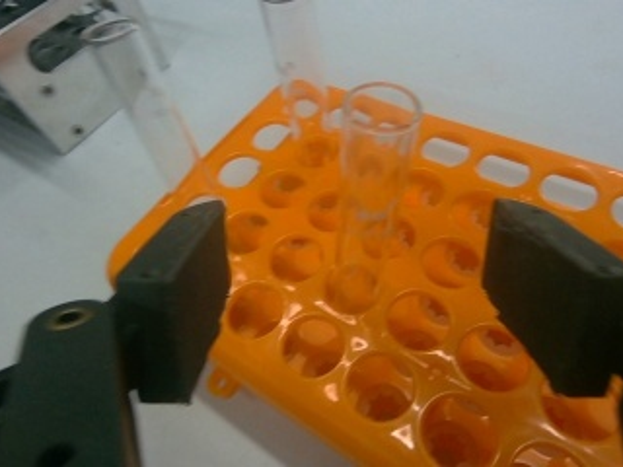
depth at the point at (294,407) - 11.7 cm.
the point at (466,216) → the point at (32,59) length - 24.9 cm.
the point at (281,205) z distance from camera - 16.0 cm.
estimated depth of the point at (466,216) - 14.1 cm.
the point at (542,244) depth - 7.6 cm.
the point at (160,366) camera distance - 7.0 cm.
